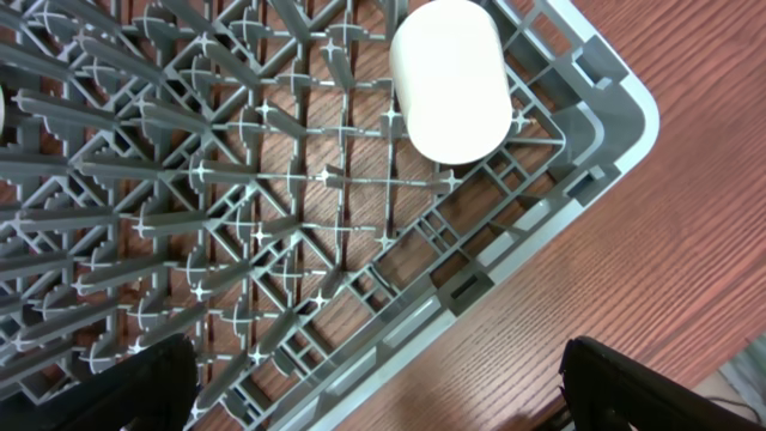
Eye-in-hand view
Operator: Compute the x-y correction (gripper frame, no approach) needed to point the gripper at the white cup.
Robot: Correction is 3.5cm to the right and 6.1cm up.
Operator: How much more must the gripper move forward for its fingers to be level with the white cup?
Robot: Still 15.5cm.
